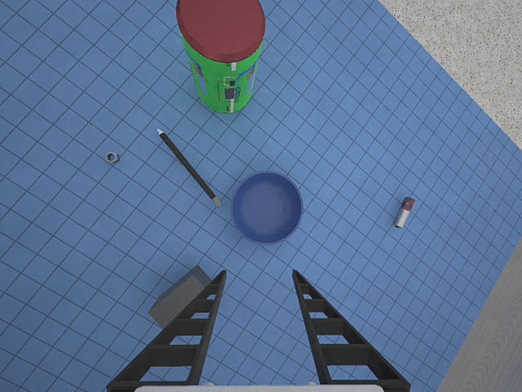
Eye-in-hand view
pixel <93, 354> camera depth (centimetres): 23.8
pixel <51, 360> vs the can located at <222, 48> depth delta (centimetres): 7.3
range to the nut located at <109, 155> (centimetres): 23.8
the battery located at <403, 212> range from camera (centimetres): 30.0
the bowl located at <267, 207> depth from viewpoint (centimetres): 27.1
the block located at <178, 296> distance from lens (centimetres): 22.1
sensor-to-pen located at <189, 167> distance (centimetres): 25.0
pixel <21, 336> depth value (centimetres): 22.5
